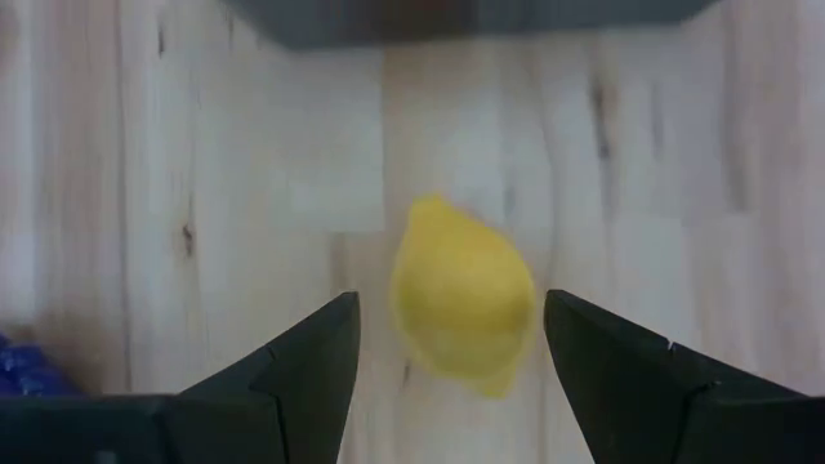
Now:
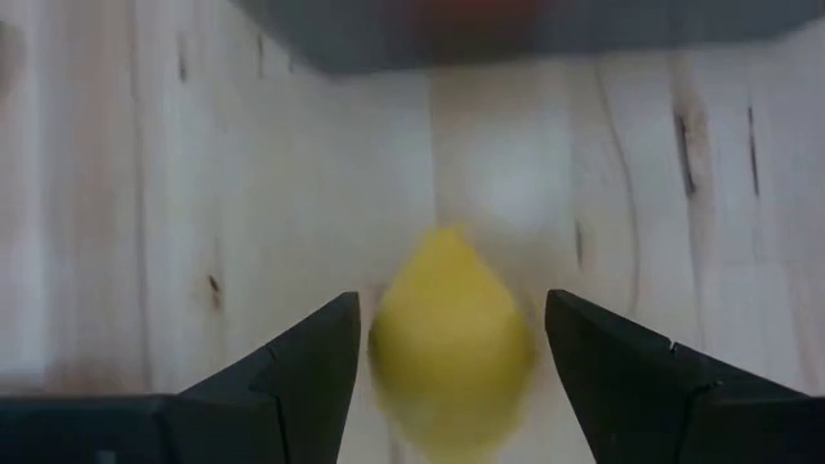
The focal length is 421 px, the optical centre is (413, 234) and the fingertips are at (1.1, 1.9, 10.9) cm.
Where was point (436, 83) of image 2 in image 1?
[388, 60]
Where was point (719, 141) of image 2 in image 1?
[627, 113]
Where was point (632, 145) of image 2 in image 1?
[555, 116]
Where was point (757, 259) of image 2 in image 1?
[658, 213]
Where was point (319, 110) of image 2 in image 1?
[282, 83]
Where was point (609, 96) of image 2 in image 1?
[537, 73]
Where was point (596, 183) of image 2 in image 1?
[525, 149]
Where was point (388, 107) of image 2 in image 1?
[345, 82]
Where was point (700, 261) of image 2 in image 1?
[612, 214]
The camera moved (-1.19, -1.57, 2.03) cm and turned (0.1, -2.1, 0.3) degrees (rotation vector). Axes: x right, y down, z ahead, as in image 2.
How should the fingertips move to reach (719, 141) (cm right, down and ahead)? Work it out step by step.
In image 1: (627, 113)
Lens distortion: small
Without the rotation = (627, 113) rotated by (-0.1, 2.1, -0.3) degrees = (646, 110)
Disparity in x = 646 - 719 = -73 px
Pixels from centre = 646 - 413 = 233 px
Depth = (focal length * move right - pixels from centre * move ahead) / disparity = (421 * (-1.19) - 233 * 2.03) / (-73) = (-500.99 - 472.99) / (-73) = -973.98 / (-73) = 13.3 cm
Right of the camera = (x - centre x) * depth / focal length = (719 - 413) * 13.3 / 421 = 9.7 cm
Down from the camera = (y - centre y) * depth / focal length = (141 - 234) * 13.3 / 421 = -2.9 cm
Offset = (right, down, depth) - fingertips = (9.7, -2.9, 13.3) - (1.1, 1.9, 10.9) = (8.6, -4.8, 2.4) cm
Between the fingers? no
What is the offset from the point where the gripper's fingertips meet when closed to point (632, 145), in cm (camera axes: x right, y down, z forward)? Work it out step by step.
In image 1: (555, 116)
Lens distortion: small
Without the rotation = (555, 116) rotated by (-0.1, 2.1, -0.3) degrees = (572, 114)
Disparity in x = 572 - 632 = -60 px
Pixels from centre = 572 - 413 = 159 px
Depth = (focal length * move right - pixels from centre * move ahead) / disparity = (421 * (-1.19) - 159 * 2.03) / (-60) = (-500.99 - 322.77) / (-60) = -823.76 / (-60) = 13.7 cm
Right of the camera = (x - centre x) * depth / focal length = (632 - 413) * 13.7 / 421 = 7.1 cm
Down from the camera = (y - centre y) * depth / focal length = (145 - 234) * 13.7 / 421 = -2.9 cm
Offset = (right, down, depth) - fingertips = (7.1, -2.9, 13.7) - (1.1, 1.9, 10.9) = (6.0, -4.8, 2.8) cm
Between the fingers? no
